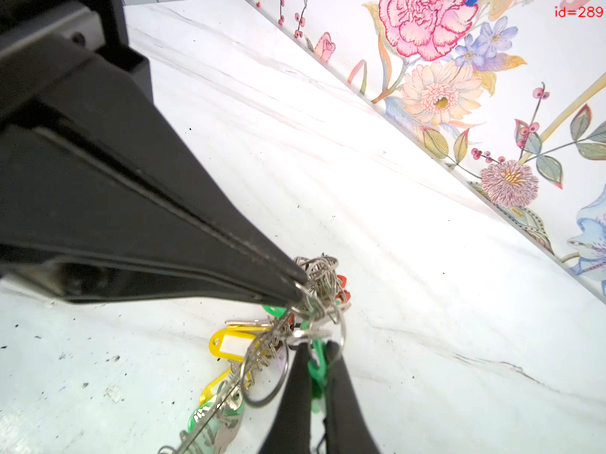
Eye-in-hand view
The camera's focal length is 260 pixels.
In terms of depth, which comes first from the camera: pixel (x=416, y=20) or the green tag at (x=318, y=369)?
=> the green tag at (x=318, y=369)
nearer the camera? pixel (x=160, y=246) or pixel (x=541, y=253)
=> pixel (x=160, y=246)
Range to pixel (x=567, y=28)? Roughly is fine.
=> 29 cm
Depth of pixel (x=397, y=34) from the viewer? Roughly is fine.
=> 43 cm
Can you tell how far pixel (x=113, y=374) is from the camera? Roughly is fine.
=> 22 cm
